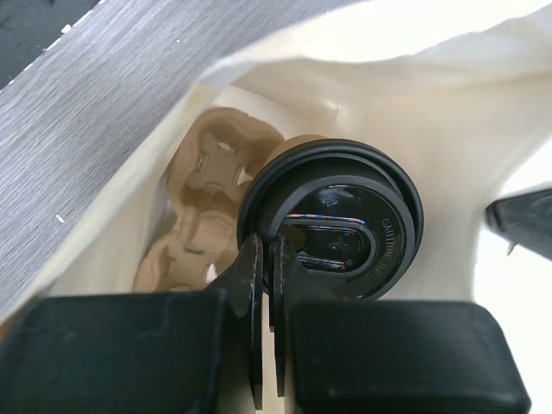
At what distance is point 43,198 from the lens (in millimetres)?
294

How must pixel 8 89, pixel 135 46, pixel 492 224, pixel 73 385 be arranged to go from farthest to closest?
1. pixel 135 46
2. pixel 8 89
3. pixel 492 224
4. pixel 73 385

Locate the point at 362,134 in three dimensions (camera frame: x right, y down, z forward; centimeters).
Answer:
(7.4, -6.3, 29.1)

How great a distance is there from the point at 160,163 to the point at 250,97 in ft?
0.293

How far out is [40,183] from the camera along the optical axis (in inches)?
11.36

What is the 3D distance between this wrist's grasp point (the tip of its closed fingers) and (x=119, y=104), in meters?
0.229

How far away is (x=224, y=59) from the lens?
12.99 inches

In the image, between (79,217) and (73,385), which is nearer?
(73,385)

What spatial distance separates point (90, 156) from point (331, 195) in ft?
0.818

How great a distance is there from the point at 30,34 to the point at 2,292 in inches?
8.81

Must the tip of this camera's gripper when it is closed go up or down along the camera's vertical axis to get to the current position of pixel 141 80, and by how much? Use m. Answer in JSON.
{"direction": "up", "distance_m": 0.130}

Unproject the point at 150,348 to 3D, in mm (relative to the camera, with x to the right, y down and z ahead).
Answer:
(-12, 14, 32)

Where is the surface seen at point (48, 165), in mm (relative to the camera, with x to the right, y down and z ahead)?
(-196, -36, 286)

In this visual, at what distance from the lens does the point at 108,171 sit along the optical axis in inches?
12.29

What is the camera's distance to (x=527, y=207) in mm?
125

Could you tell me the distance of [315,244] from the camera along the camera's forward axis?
0.508ft

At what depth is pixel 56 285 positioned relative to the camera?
11.75 inches

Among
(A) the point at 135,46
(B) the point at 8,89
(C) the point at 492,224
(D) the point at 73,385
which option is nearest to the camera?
(D) the point at 73,385

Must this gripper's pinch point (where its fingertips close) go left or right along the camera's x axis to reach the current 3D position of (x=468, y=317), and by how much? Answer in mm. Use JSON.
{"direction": "right", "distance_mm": 22}

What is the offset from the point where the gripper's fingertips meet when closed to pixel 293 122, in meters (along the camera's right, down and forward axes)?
(0.017, -0.089, 0.136)

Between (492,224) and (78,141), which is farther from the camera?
(78,141)

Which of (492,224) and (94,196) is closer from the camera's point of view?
(492,224)

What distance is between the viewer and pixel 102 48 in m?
0.276

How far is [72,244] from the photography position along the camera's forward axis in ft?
0.949

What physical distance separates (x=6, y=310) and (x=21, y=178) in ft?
1.021

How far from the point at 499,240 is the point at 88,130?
310mm

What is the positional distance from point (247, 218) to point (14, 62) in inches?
9.68
